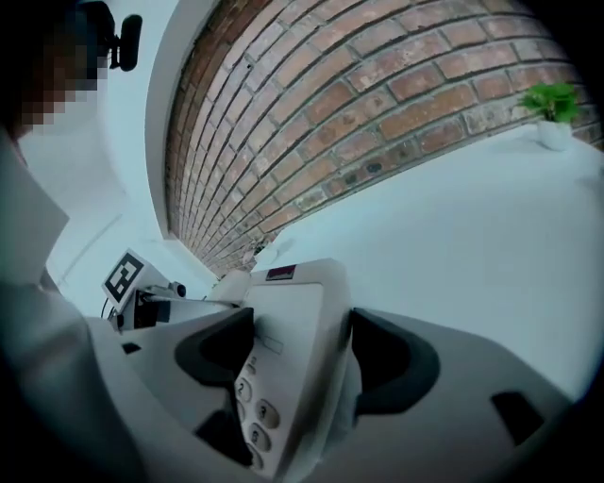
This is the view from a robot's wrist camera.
Question: Which one is less deep in the scene, the spot at (x=184, y=233) or the spot at (x=215, y=274)?
Answer: the spot at (x=184, y=233)

Question: Is the spot at (x=261, y=257) less than 200 millimetres from the camera?
Answer: no

Question: Find the distance between the spot at (x=302, y=252) and the camera. No need to be exact. Don't use digits.
Answer: three hundred millimetres

Question: Identify whichever of the spot at (x=304, y=143) and the spot at (x=226, y=291) lies farther from the camera.
Answer: the spot at (x=304, y=143)

Question: is the spot at (x=413, y=308) closer than 200 millimetres to the camera
Answer: yes

Question: Give me the direct distance from the spot at (x=184, y=233) to the spot at (x=304, y=143). No need to be exact. Don't use digits.
Answer: one thousand four hundred seventy-six millimetres

